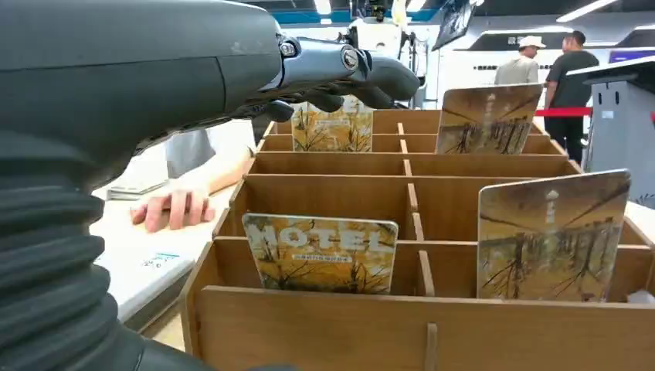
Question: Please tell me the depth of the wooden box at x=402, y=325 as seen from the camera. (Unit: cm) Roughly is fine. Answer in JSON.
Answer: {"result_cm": 11}

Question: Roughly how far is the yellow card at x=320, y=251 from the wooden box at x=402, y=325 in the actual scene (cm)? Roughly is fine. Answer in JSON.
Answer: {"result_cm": 4}

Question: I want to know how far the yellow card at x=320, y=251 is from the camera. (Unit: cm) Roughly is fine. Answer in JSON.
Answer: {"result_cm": 10}

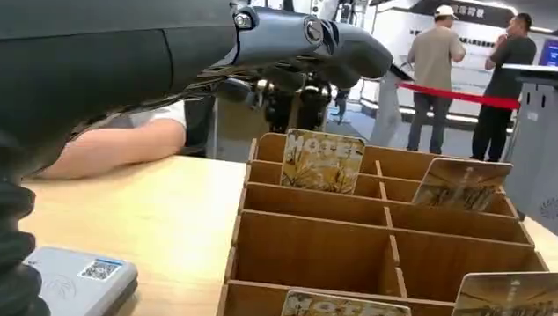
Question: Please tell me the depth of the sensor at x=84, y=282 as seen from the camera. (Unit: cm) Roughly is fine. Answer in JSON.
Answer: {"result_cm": 22}

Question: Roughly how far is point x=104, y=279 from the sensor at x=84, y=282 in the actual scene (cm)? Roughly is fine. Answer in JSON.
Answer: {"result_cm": 1}

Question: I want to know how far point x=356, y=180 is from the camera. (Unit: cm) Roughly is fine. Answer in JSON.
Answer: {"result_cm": 23}

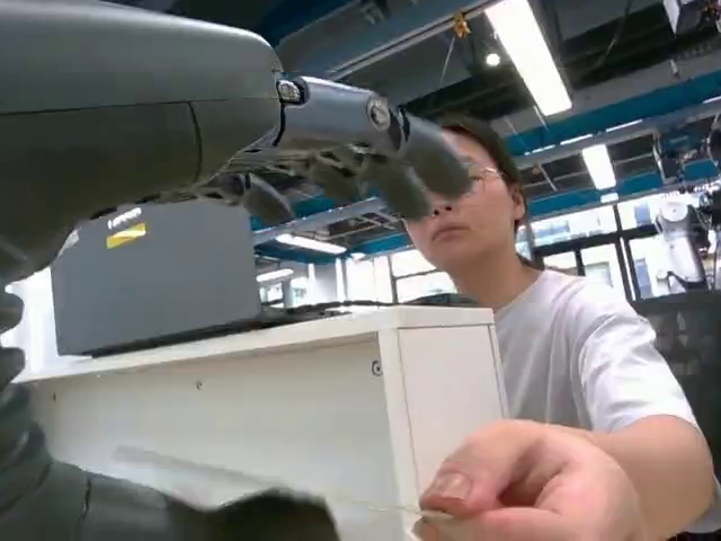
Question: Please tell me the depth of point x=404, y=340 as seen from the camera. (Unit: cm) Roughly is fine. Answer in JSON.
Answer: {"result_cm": 35}

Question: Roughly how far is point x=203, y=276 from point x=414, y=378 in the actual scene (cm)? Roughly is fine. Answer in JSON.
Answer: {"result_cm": 20}

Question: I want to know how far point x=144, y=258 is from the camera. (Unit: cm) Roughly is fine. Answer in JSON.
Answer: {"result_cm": 44}

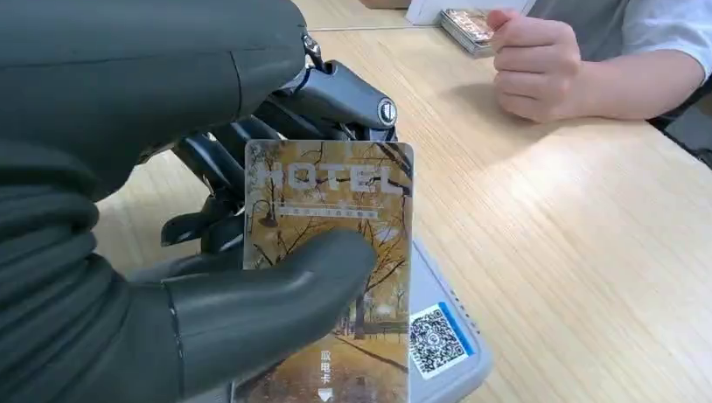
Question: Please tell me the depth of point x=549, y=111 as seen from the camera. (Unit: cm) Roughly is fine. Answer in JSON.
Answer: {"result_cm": 28}

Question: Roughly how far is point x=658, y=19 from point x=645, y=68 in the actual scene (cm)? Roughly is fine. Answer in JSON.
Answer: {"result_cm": 9}

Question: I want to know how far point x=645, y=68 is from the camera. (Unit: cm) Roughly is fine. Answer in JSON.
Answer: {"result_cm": 35}

